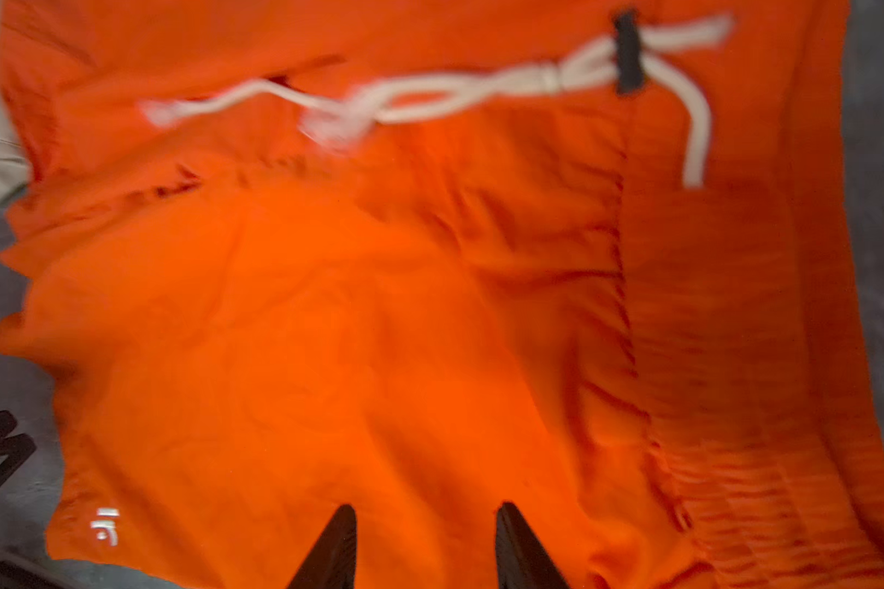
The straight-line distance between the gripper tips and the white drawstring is 17 cm.
